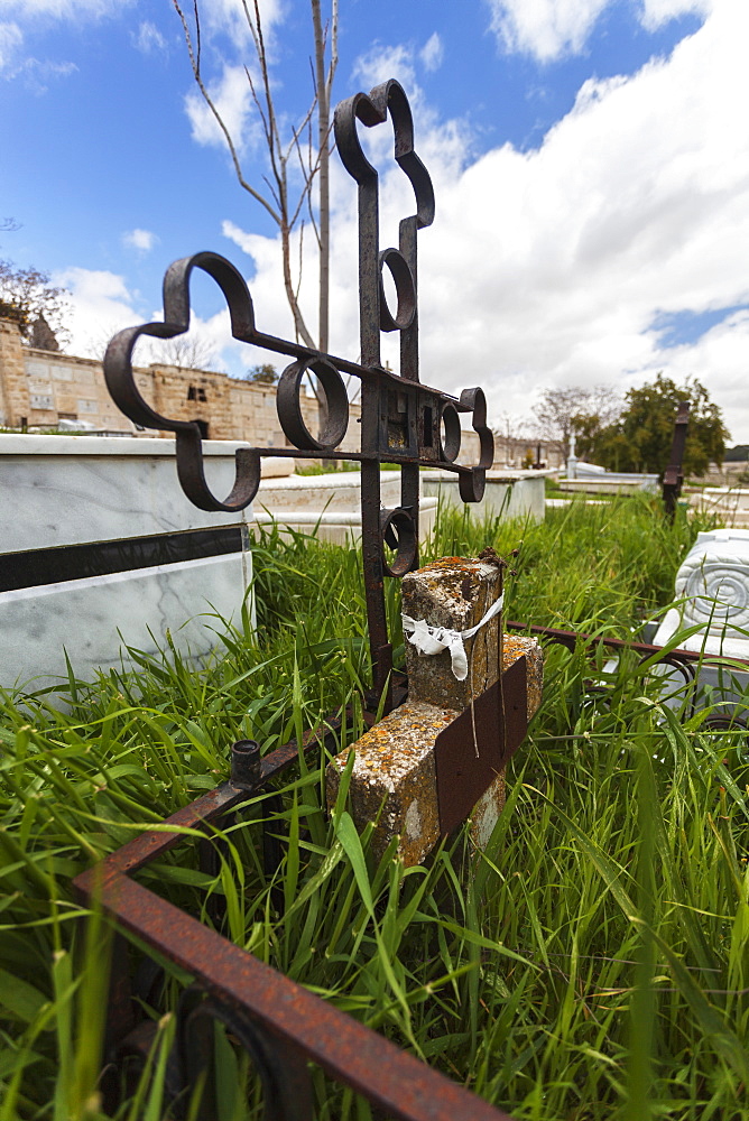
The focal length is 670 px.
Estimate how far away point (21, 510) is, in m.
1.21
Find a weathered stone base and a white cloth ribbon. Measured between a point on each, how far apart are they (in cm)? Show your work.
Weathered stone base: at (414, 769), depth ~ 82.6 cm
White cloth ribbon: at (446, 638), depth ~ 91.2 cm
Gap in the image plane ~ 15.9 cm
Depth gap = 91.2 - 82.6 = 8.6 cm
Total distance = sqrt(gap in the image plane**2 + depth gap**2) = sqrt(15.9**2 + 8.6**2) = 18.1 cm
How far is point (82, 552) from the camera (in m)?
1.31
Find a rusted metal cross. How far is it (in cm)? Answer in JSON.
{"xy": [382, 390], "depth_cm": 101.3}
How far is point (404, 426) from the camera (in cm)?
109.0
